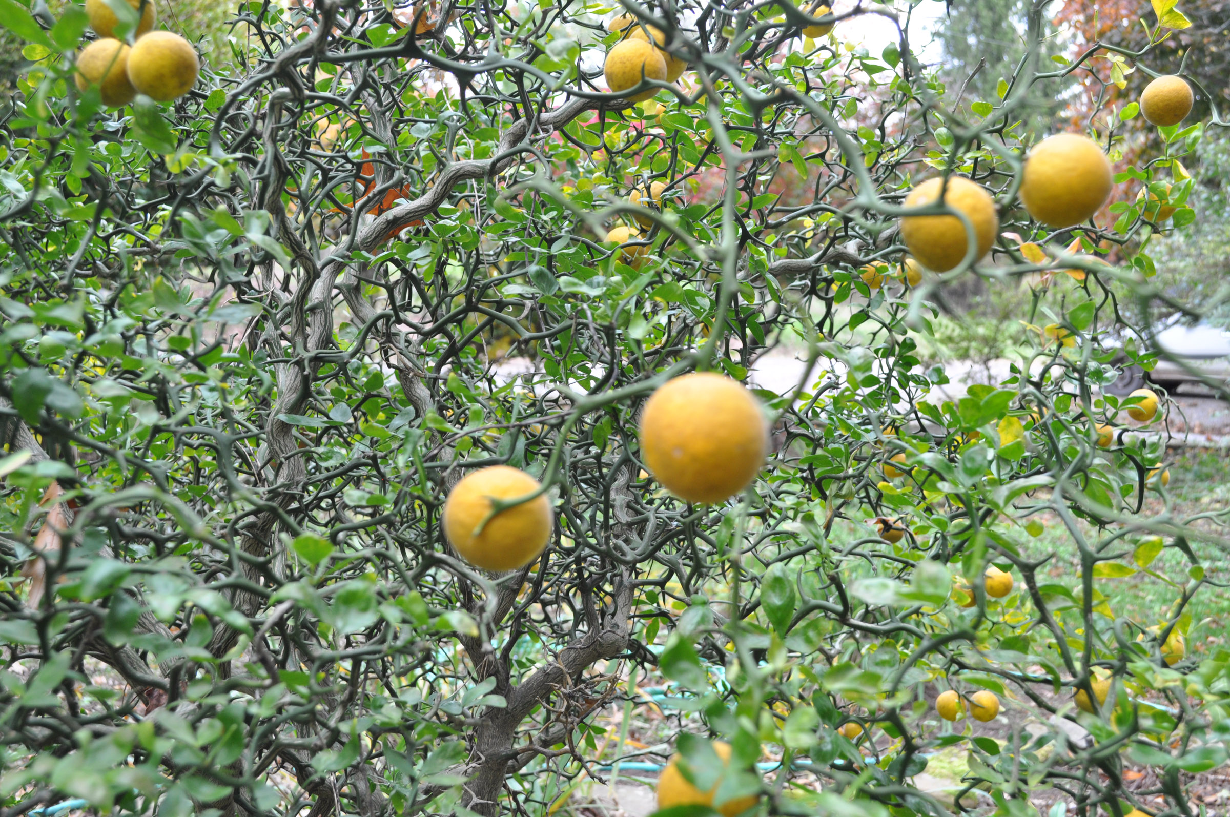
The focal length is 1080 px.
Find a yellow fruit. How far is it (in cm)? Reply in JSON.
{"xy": [704, 437], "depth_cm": 34.9}
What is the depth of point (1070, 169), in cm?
41.3
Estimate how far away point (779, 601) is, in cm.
46.5
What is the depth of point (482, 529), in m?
0.399
